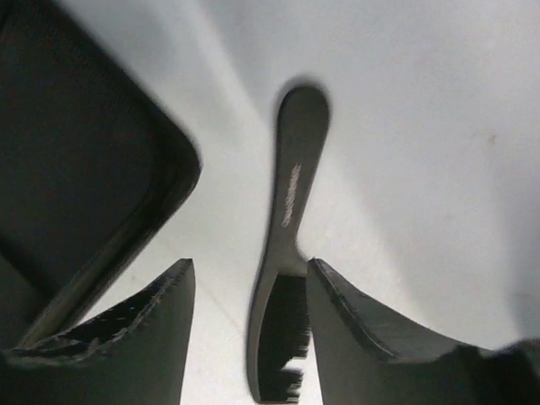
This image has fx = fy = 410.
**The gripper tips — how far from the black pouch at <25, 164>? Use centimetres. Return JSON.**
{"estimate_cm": 10.0}

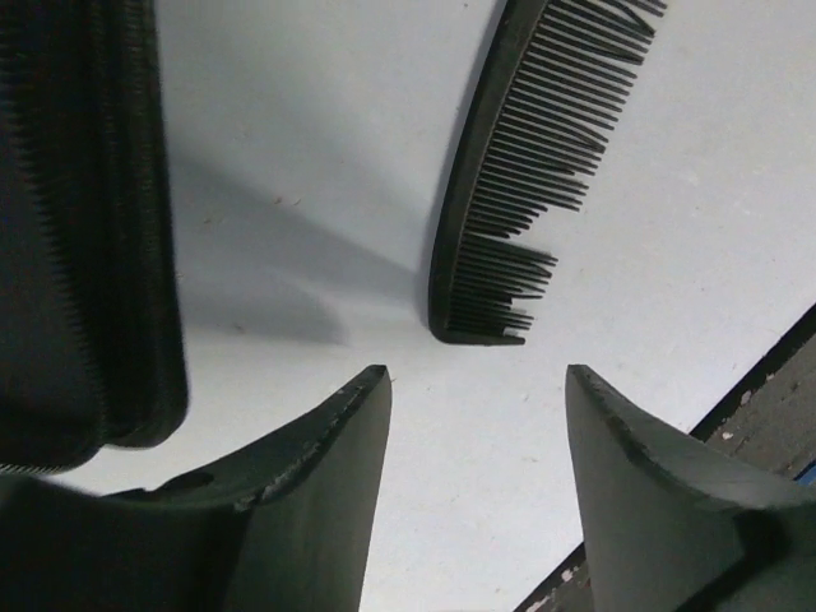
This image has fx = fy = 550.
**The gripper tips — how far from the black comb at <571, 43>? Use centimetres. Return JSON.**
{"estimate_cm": 8.6}

